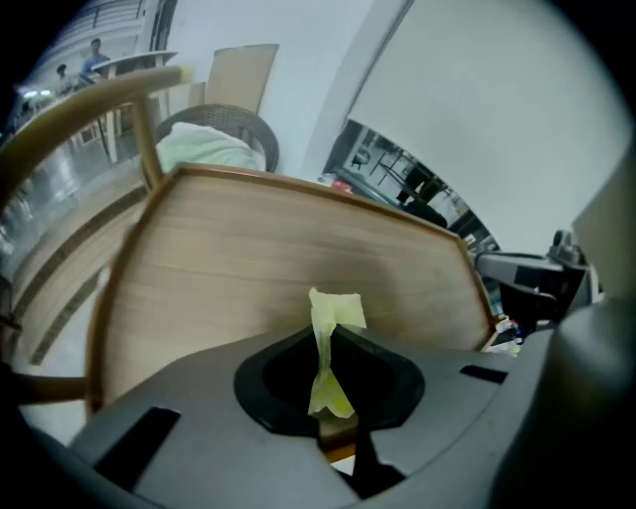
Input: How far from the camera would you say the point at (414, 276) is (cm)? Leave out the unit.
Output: 20.7
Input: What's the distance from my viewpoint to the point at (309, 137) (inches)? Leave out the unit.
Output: 20.9
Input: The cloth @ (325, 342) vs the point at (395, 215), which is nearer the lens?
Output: cloth @ (325, 342)
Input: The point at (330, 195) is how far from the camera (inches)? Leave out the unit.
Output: 8.3
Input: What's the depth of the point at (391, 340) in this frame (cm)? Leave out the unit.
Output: 7.1
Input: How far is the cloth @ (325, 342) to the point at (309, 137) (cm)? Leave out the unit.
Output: 69.3
